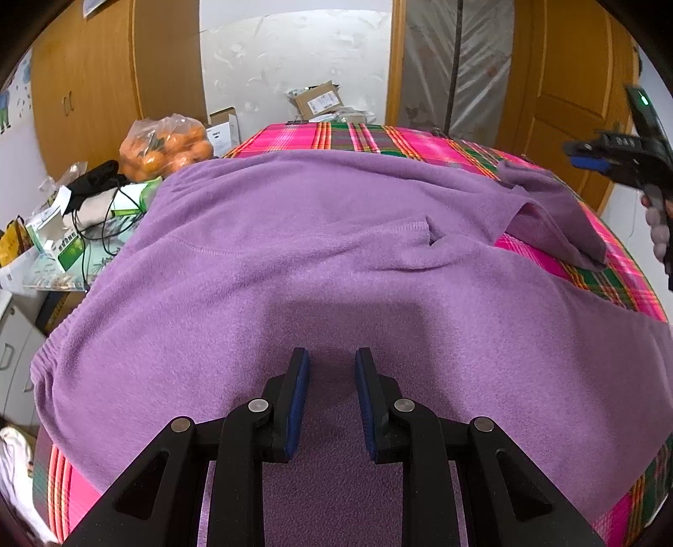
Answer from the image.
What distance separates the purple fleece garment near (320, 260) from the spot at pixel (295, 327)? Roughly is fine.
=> Around 2 in.
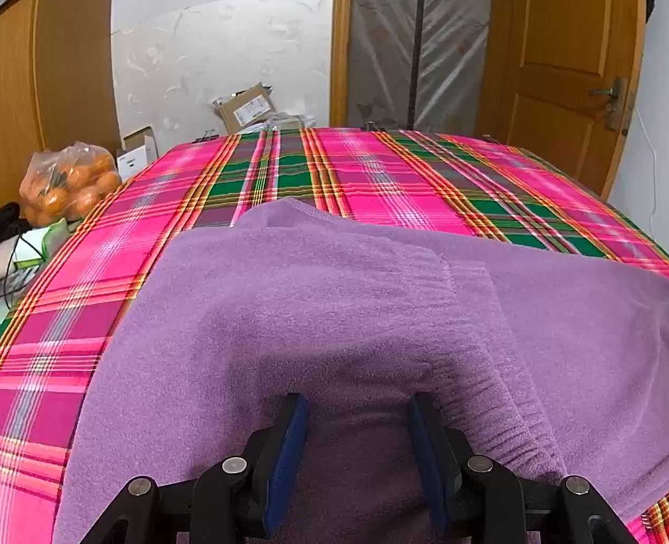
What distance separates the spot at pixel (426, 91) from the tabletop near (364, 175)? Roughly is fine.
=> Around 59 in.
